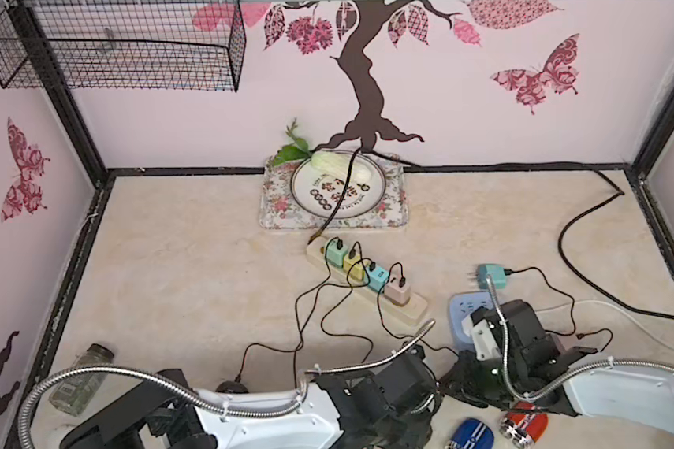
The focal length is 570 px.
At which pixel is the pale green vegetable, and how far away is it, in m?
(326, 161), 1.187 m
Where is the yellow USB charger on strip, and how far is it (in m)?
(355, 272), 0.992 m
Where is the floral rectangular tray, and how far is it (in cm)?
(278, 208), 115.9 cm
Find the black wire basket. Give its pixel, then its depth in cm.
(110, 27), 95.5 cm
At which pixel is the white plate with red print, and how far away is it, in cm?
(318, 191), 118.2 cm
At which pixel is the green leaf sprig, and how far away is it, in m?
(298, 150), 1.206 m
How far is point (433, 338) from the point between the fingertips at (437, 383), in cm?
9.1
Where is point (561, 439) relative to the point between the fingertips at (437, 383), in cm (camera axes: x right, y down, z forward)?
18.3, 7.3, -4.2
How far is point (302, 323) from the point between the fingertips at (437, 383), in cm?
25.2
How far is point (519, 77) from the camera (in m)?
1.133
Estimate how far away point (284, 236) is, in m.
1.121
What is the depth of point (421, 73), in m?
1.119
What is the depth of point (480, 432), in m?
0.846
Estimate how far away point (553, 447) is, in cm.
86.1
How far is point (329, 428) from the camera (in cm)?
58.3
